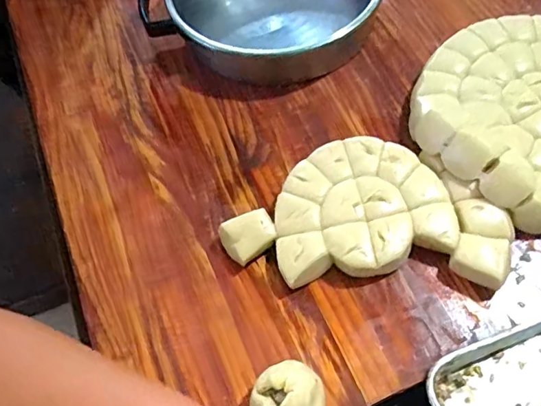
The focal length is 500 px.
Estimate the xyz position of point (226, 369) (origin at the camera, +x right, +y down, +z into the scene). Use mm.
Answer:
(-49, 188, 562)

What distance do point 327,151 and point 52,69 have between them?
0.490 meters

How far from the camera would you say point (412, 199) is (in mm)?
584

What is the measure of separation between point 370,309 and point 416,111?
0.856 feet

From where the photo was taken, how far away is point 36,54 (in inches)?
31.62

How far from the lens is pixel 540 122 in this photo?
1.994ft

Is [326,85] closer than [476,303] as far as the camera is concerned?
No

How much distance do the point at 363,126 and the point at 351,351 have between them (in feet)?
1.024

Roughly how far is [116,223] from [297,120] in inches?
11.14

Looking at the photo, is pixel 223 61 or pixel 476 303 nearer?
pixel 476 303

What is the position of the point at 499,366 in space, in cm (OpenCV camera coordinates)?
(25.5, 18.2, 54.5)

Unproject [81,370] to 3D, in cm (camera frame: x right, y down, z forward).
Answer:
(-10.4, 9.2, 27.8)

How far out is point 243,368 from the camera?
0.561 meters

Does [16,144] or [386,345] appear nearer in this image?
[386,345]

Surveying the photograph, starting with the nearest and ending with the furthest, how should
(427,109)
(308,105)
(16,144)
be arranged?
(427,109) → (308,105) → (16,144)

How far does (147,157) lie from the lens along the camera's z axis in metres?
0.703

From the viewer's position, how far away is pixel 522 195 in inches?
21.62

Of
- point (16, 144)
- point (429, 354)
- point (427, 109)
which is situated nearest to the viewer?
point (429, 354)

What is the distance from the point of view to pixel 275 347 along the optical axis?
22.14 inches

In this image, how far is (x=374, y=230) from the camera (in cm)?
56.7

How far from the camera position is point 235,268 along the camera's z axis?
23.80 inches

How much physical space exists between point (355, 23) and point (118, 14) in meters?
0.422

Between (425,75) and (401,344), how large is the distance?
0.355 metres
